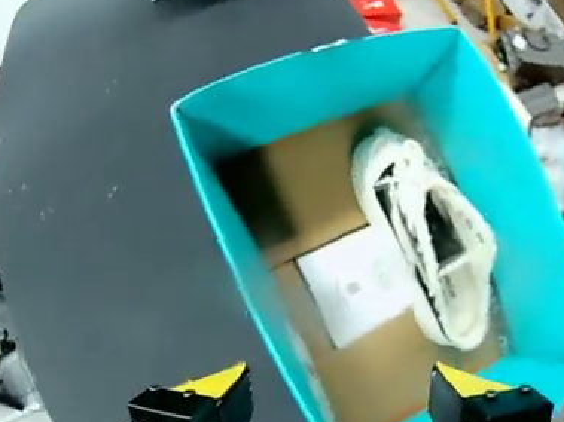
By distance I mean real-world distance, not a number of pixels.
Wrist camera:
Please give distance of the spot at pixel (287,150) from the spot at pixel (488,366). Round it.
approx. 15 inches

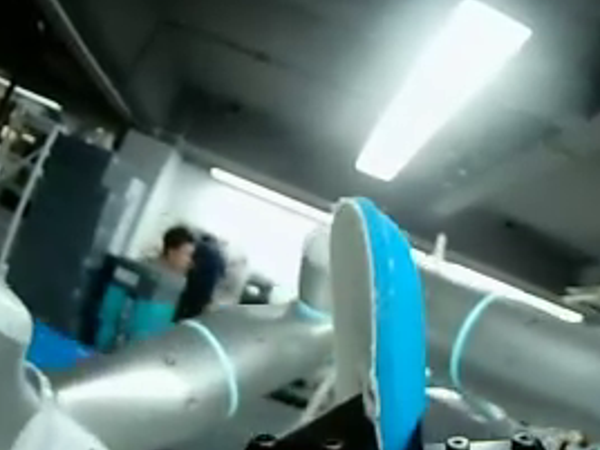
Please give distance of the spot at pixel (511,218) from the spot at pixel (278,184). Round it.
approx. 85 inches

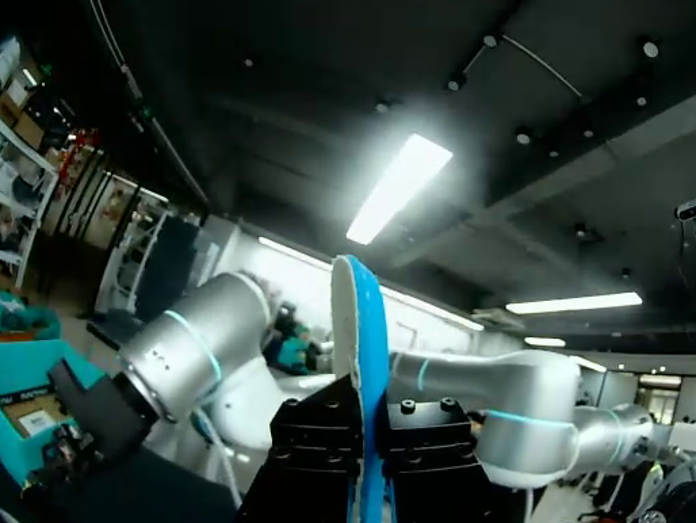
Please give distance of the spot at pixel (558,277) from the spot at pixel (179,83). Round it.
approx. 197 inches

